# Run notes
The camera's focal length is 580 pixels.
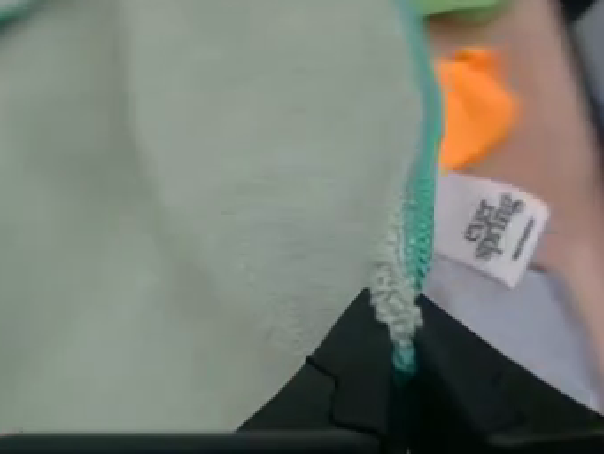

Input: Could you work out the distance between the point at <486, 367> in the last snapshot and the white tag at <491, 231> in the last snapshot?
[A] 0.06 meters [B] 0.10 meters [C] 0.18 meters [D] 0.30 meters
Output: [D]
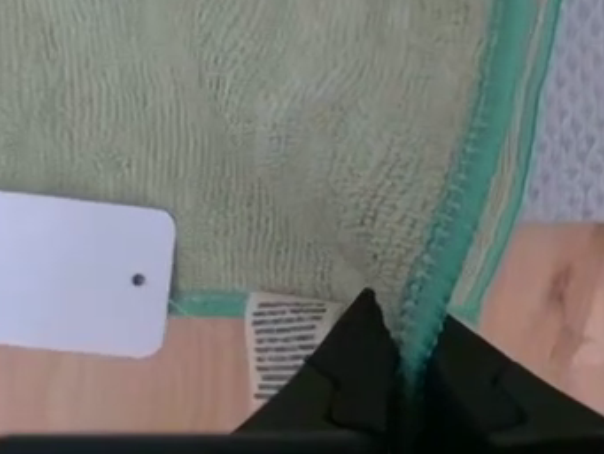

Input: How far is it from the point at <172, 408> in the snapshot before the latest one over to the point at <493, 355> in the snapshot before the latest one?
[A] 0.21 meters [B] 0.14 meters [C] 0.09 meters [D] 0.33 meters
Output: [A]
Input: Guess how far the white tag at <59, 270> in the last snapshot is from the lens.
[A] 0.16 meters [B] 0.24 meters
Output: [A]
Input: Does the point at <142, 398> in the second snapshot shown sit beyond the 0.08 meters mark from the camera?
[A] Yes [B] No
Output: [A]
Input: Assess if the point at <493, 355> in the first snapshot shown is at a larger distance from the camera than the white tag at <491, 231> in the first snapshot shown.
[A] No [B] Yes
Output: [A]
